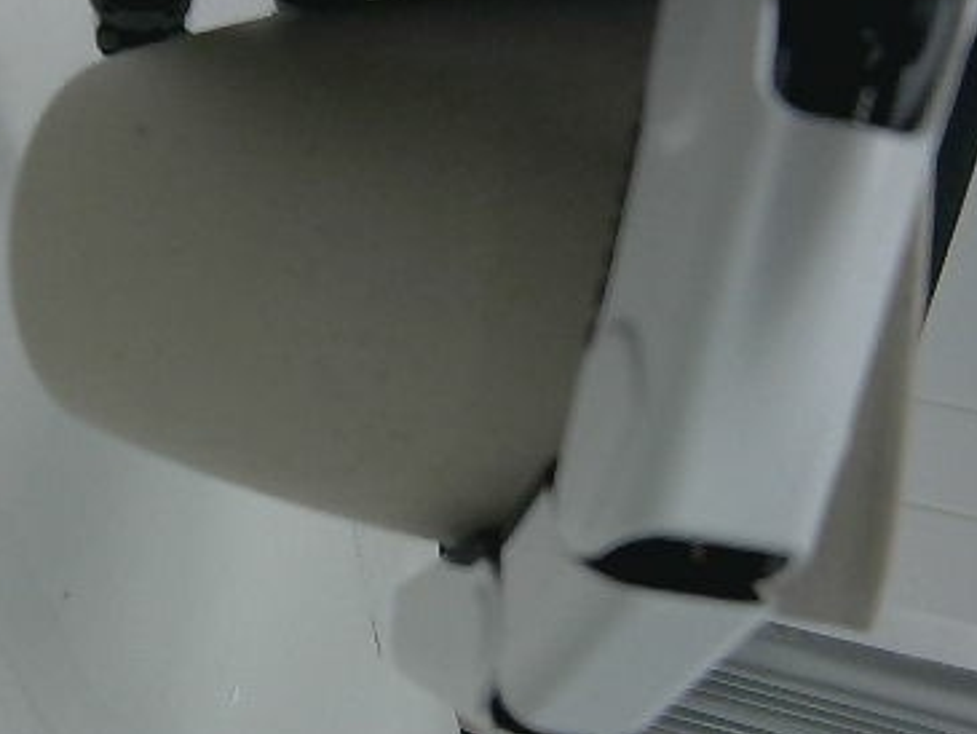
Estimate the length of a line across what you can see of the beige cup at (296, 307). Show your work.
Real span ≈ 5.1 cm
Edge pixels: (260, 490), (355, 15)
Span in the image = √((355 − 260)² + (490 − 15)²) = 484 px
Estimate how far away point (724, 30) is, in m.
0.077
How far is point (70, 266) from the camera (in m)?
0.135
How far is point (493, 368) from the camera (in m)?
0.112
